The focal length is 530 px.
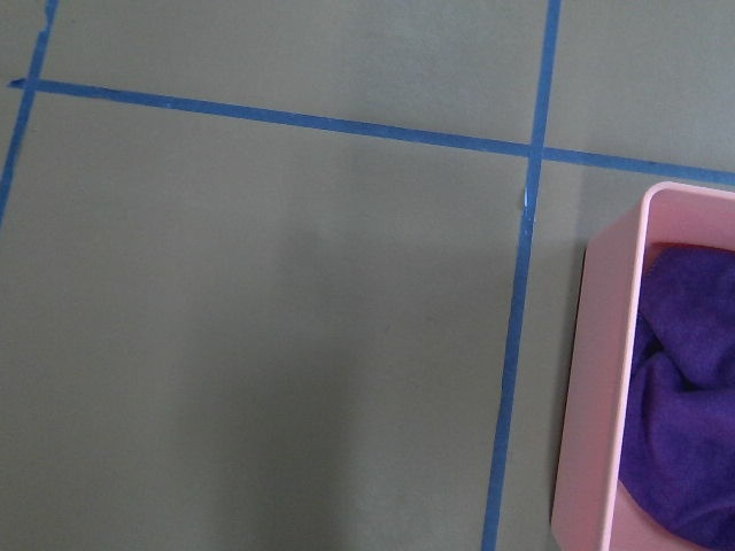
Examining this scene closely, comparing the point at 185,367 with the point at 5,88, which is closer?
the point at 185,367

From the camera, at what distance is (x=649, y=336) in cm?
37.8

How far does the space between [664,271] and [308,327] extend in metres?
0.257

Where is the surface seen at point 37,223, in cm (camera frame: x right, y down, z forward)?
(-25.3, -3.9, 40.4)

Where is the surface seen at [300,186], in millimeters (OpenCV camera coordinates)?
(-52, -67, 405)

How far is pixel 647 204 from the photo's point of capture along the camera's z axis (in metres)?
0.301

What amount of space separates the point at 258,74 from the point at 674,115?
0.325 metres

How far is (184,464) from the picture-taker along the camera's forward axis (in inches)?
15.06

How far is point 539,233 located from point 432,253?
82mm

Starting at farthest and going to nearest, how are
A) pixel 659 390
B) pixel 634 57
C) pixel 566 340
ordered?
pixel 634 57, pixel 566 340, pixel 659 390

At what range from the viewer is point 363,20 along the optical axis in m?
0.421

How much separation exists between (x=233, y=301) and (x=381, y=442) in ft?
0.492

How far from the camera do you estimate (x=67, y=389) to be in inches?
15.33

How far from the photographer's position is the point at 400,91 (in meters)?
0.414

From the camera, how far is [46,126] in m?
0.414

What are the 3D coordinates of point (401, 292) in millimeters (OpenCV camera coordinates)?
(24, 14, 395)

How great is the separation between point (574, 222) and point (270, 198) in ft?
0.758

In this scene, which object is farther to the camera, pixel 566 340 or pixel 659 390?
pixel 566 340

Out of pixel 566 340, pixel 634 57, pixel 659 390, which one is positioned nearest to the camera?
pixel 659 390

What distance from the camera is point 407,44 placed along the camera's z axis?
418 mm

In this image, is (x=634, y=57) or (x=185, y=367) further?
(x=634, y=57)

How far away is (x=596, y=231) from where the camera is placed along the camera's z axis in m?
0.400

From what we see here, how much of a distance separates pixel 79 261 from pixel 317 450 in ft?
0.747
